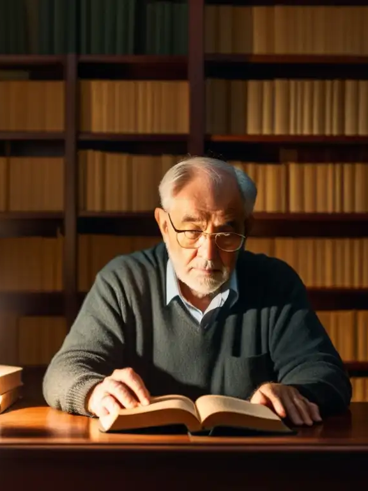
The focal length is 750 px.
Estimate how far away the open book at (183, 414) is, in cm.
124.5
